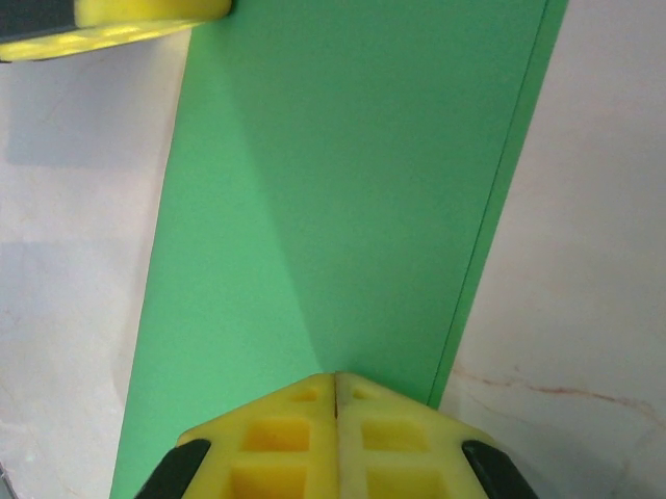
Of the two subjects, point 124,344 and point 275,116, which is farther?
point 124,344

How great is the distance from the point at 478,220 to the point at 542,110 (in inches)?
0.83

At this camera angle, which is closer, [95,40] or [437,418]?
[437,418]

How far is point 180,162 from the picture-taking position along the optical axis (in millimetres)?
125

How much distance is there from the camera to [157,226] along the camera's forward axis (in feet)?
0.435

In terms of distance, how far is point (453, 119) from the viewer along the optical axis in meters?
0.076

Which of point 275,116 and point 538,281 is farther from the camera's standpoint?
point 275,116

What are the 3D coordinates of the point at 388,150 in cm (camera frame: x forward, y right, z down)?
(8.5, 1.2, -2.1)

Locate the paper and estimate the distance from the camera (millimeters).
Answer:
(333, 229), 94 millimeters

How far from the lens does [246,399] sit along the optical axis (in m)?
0.115

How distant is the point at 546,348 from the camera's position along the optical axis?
0.069 metres

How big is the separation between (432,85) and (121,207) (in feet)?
0.399

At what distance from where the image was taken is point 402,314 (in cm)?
8.5

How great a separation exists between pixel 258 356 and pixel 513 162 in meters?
0.079

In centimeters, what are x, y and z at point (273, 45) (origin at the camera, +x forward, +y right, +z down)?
(10.1, -1.4, -5.1)

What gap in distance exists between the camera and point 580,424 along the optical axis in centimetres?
6.7

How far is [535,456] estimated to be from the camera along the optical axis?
71 millimetres

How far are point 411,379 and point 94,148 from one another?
14.9 cm
